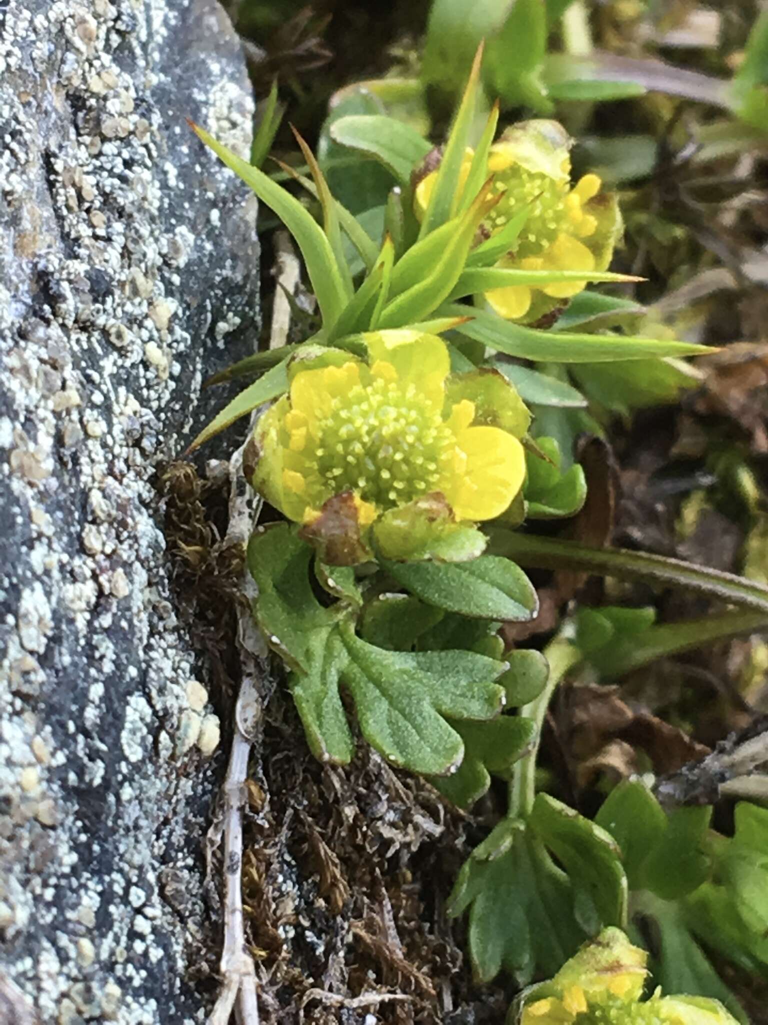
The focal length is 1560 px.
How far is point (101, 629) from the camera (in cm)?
5.1
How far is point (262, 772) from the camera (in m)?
0.06
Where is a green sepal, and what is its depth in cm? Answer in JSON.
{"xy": [426, 533], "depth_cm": 5.4}
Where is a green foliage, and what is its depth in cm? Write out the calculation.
Position in the image: (365, 670)
Edge pixels: (248, 560), (463, 748)
Apparent size = sqrt((463 - 248)^2 + (748 - 560)^2) = 286 px
Real size: about 1.0 cm
Depth = focal length * real size / apparent size = 1560 * 1.0 / 286 = 5.5 cm
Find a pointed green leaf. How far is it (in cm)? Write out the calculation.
Position in the image: (561, 342)
Edge pixels: (438, 313), (711, 352)
Apparent size = sqrt((711 - 438)^2 + (352 - 313)^2) = 276 px
Real size: about 1.0 cm
Depth = focal length * real size / apparent size = 1560 * 1.0 / 276 = 5.7 cm
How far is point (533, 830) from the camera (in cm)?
6.3
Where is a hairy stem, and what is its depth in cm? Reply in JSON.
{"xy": [539, 713], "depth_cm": 6.5}
